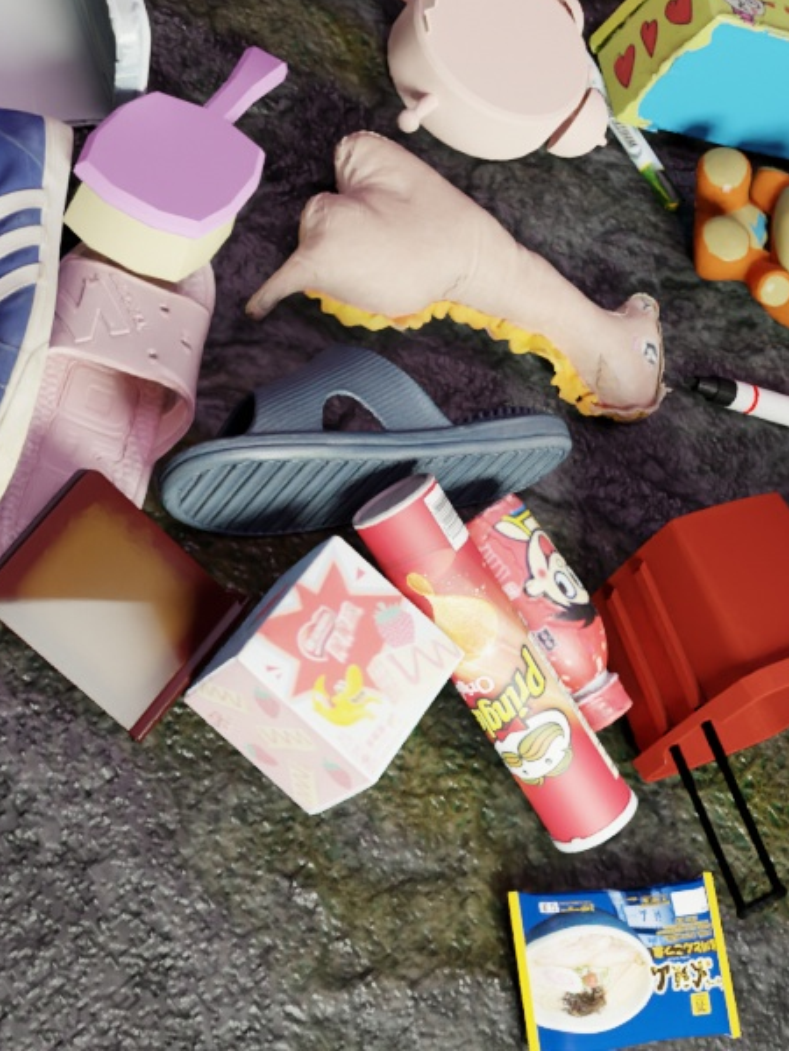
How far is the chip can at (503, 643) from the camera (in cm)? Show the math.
Edges: (386, 489), (608, 838)
Actual size across the line of sight ~ 22.2 cm
Size in the image = sqrt((608 - 386)**2 + (838 - 489)**2) = 414 px
Focal length ~ 1610 px
Depth = focal length * actual size / size in the image = 1610 * 22.2 / 414 = 86.3 cm
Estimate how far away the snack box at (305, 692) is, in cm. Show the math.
Edges: (406, 597), (254, 766)
Actual size across the line of sight ~ 11.7 cm
Size in the image = sqrt((406 - 254)**2 + (766 - 597)**2) = 227 px
Depth = focal length * actual size / size in the image = 1610 * 11.7 / 227 = 83.0 cm
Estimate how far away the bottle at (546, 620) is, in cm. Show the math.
Edges: (491, 505), (623, 715)
Actual size across the line of sight ~ 14.1 cm
Size in the image = sqrt((623 - 491)**2 + (715 - 505)**2) = 248 px
Depth = focal length * actual size / size in the image = 1610 * 14.1 / 248 = 91.5 cm
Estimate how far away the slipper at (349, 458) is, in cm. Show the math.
Edges: (158, 486), (571, 434)
Actual size across the line of sight ~ 23.2 cm
Size in the image = sqrt((571 - 158)**2 + (486 - 434)**2) = 416 px
Depth = focal length * actual size / size in the image = 1610 * 23.2 / 416 = 89.8 cm
